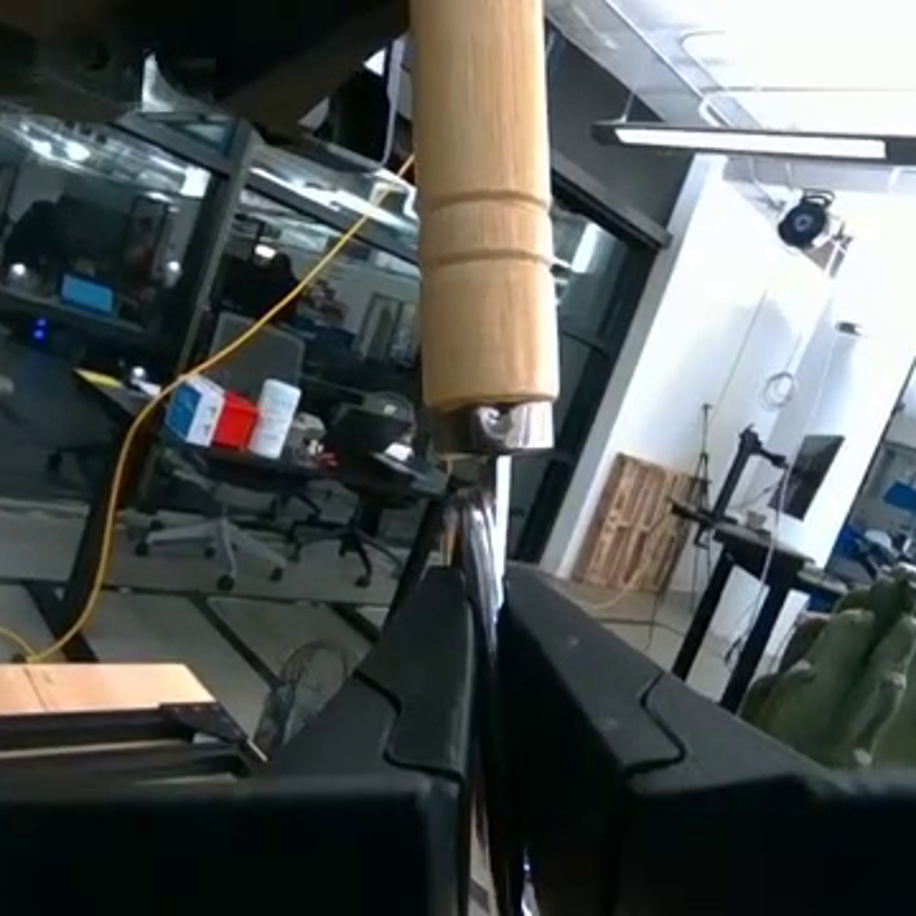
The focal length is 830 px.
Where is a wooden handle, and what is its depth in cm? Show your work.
Location: (487, 365)
Opposite edges: (421, 206), (548, 201)
Size in the image = √((548 - 421)² + (206 - 201)²) = 127 px
Actual size ≈ 1.6 cm
Distance = focal length × actual size / size in the image = 830 × 1.6 / 127 = 10.5 cm
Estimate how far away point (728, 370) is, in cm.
537.7
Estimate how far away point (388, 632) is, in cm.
8.4
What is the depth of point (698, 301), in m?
5.195
